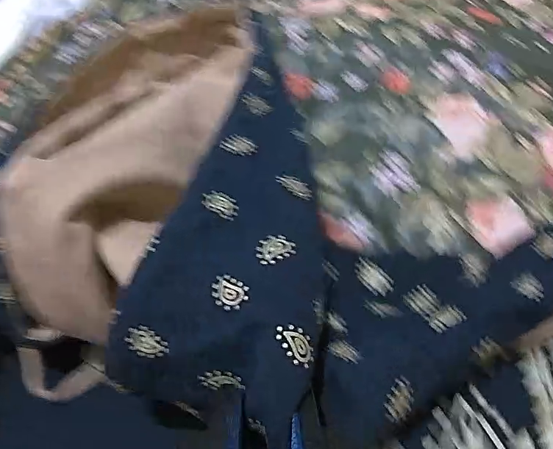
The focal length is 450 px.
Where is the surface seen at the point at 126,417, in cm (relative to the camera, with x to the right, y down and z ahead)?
(-6.3, 8.0, 17.0)

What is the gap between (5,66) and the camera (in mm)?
483

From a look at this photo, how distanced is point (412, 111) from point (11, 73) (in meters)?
0.470

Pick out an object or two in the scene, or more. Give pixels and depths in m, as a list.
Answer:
- navy garment (250, 267): 0.137 m

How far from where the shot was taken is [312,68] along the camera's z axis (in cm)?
28.5

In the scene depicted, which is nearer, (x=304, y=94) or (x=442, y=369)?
(x=442, y=369)

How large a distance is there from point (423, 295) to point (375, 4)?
0.253 m

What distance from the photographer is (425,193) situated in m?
0.227

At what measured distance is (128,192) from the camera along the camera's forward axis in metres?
0.159

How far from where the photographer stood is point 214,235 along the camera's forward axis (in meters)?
0.139

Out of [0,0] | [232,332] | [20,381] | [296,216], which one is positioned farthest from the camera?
[0,0]

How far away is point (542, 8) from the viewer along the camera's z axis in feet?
1.080

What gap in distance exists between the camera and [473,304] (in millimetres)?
154

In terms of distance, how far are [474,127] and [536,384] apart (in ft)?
0.517

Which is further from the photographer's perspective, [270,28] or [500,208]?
[270,28]

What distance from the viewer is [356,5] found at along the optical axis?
0.321 meters

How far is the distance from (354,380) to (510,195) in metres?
0.139

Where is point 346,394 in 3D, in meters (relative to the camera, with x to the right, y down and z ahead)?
(0.024, 0.057, 0.142)
